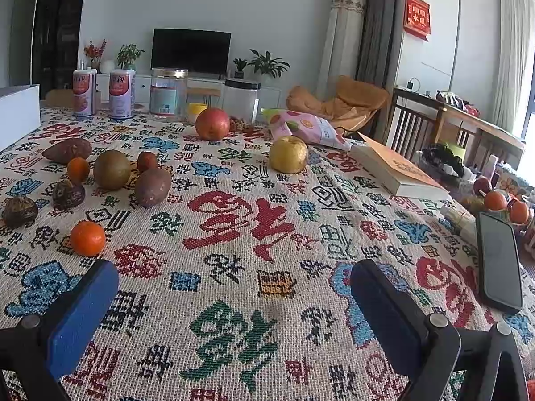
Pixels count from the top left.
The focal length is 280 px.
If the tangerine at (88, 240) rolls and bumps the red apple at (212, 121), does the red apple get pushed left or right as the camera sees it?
Right.
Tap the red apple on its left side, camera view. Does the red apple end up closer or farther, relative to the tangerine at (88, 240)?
Farther.
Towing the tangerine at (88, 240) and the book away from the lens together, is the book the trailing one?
No.
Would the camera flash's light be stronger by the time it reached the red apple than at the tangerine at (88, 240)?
No.
